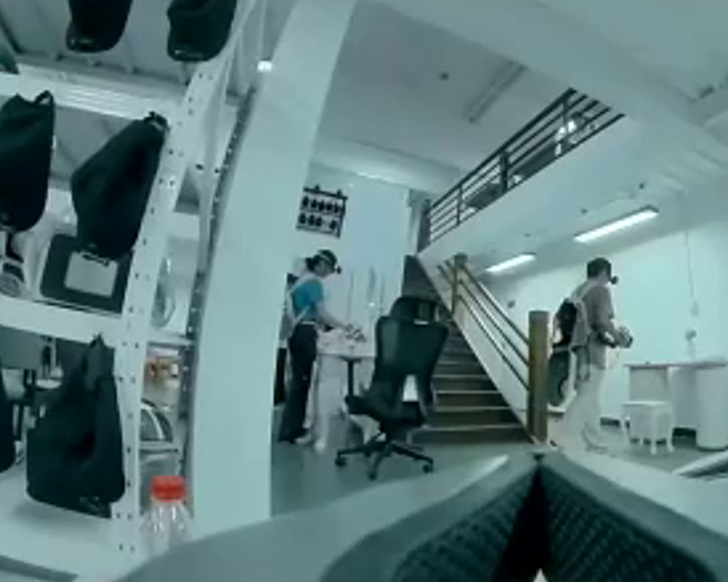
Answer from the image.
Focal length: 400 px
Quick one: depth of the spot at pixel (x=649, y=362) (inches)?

Maybe 129.0in.

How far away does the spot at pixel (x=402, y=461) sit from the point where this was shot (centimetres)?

Roughly 262.9cm.

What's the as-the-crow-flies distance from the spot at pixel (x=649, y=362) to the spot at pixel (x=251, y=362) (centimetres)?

372.8cm or so.

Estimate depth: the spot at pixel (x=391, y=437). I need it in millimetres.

Somewhere near 2645mm.

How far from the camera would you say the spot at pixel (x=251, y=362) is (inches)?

Looks like 51.2in.

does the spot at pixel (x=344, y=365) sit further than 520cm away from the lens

no

